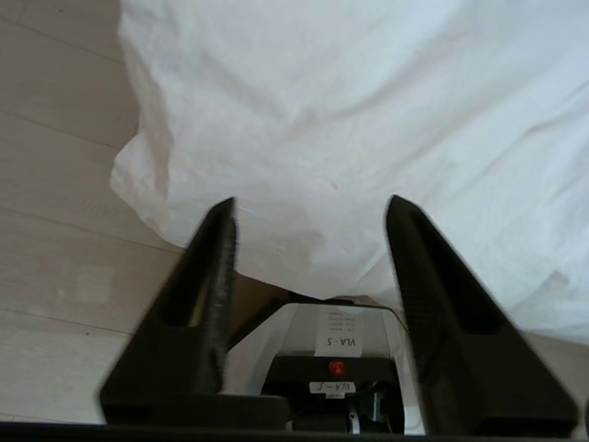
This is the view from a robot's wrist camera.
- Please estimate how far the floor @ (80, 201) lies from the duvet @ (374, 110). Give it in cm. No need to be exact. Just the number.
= 72
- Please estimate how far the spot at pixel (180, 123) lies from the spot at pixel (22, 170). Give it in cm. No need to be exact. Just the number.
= 63
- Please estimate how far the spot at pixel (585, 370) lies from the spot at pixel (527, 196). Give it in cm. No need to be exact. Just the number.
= 114
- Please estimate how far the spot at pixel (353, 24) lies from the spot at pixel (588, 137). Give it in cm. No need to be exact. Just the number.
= 36
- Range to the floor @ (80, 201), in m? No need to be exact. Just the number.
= 0.86
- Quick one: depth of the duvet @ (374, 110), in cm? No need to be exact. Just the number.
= 40
